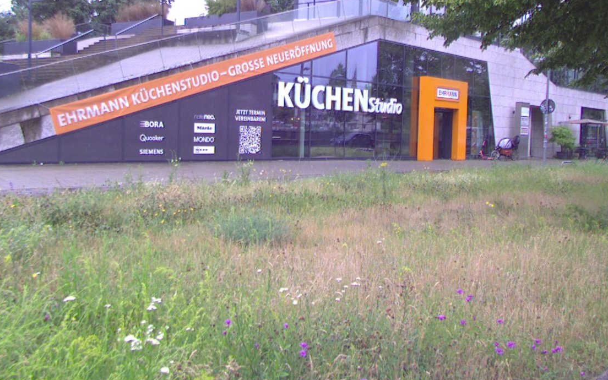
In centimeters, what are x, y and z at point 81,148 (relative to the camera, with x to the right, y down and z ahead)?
(-679, -121, 1626)

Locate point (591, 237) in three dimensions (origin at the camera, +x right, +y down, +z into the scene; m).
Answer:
(3.42, 0.53, 6.81)

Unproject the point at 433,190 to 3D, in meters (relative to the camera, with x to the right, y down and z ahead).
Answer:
(2.57, -0.01, 11.16)

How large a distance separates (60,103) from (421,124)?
17263 mm

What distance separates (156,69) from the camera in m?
17.9

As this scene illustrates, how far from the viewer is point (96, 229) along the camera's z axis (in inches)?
236

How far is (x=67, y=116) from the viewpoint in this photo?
1588 cm

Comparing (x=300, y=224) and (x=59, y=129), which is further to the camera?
(x=59, y=129)

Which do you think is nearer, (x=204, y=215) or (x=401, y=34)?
(x=204, y=215)

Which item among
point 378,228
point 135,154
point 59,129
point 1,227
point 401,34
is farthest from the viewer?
point 401,34

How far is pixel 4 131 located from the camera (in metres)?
14.8

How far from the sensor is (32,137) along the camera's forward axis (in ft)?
50.1

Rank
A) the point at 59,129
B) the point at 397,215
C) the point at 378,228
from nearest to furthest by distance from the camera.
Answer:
1. the point at 378,228
2. the point at 397,215
3. the point at 59,129

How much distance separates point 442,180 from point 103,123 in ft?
33.8

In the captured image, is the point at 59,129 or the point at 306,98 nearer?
the point at 59,129

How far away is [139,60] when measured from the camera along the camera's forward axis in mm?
20456

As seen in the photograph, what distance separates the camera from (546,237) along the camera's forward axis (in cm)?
665

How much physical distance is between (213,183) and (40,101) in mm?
8016

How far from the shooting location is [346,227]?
6909 millimetres

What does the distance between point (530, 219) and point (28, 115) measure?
1341 centimetres

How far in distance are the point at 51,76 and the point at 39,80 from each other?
1.46ft

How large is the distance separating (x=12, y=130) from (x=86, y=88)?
2.46 meters

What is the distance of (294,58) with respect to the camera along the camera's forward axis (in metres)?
21.3
